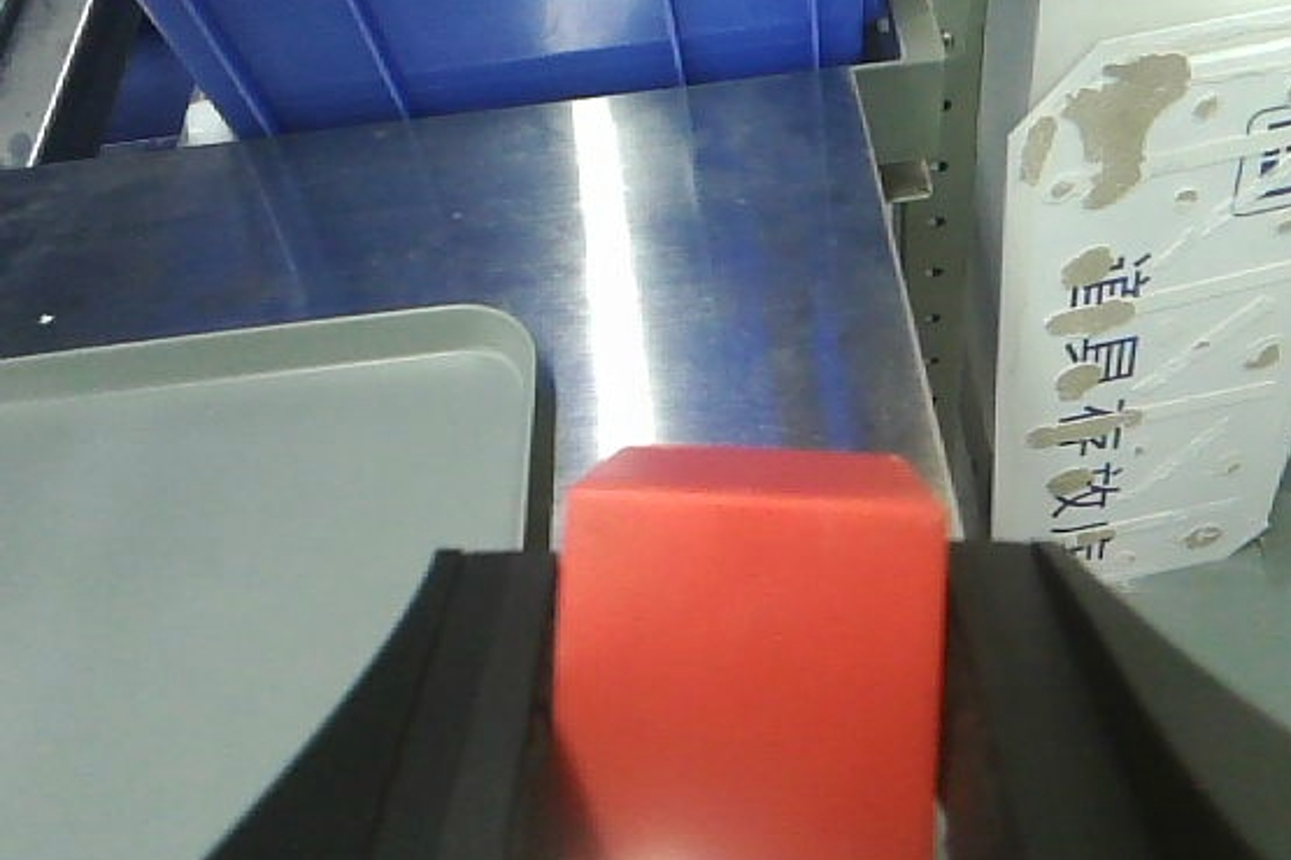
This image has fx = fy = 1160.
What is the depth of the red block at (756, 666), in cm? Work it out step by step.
Actual span ≈ 3.2 cm
Edge pixels: (555, 656), (943, 677)
Span in the image = √((943 − 555)² + (677 − 656)²) = 389 px
Distance = focal length × actual span ÷ span in the image = 1160 × 3.2 ÷ 389 = 9.5 cm
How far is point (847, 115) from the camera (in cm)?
51.1
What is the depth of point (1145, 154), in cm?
82.6
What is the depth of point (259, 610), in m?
0.362
